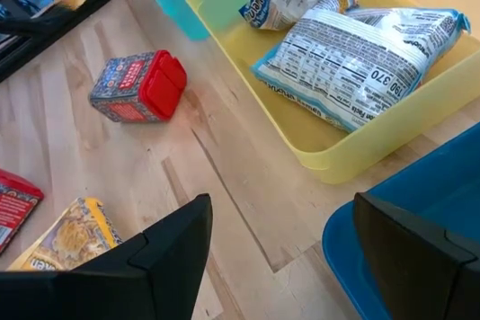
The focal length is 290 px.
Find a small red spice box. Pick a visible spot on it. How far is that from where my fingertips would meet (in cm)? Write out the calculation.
Where the fingertips would meet: at (289, 209), depth ≈ 10.9 cm
Small red spice box: at (142, 80), depth ≈ 28.6 cm
Forward = object depth - fingertip depth = 28.6 - 10.9 = 17.7 cm
Right of the fingertips ≈ -12.7 cm
Down from the fingertips ≈ -9.6 cm
Straight-line distance = √(forward² + right² + down²) = √(17.7² + (-12.7)² + (-9.6)²) = 23.8 cm
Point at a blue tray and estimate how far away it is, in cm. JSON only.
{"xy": [452, 187], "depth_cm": 17.7}
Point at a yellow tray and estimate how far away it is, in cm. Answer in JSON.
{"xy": [336, 153], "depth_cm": 16.2}
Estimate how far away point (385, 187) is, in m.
0.138
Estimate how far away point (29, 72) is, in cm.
50.6
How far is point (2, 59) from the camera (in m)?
0.526
